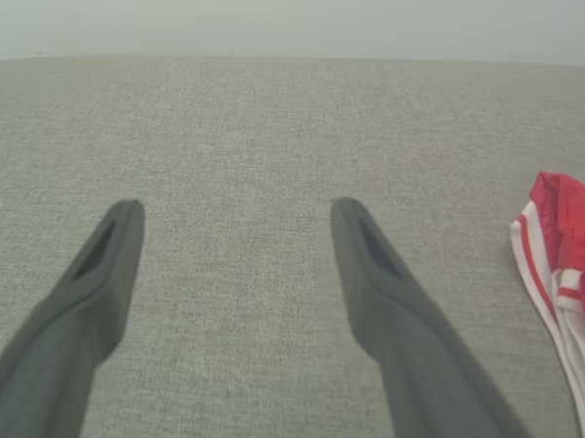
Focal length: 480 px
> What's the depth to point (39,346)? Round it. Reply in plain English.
The depth is 7 cm.
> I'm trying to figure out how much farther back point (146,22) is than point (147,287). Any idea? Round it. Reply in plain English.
Around 38 cm deeper.
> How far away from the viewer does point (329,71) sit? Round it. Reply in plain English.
42 cm.
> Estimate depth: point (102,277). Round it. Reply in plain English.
Roughly 8 cm from the viewpoint.
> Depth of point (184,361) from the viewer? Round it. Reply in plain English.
20 cm.
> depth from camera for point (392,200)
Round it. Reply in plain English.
27 cm.
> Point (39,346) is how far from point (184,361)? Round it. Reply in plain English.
Somewhere around 14 cm.
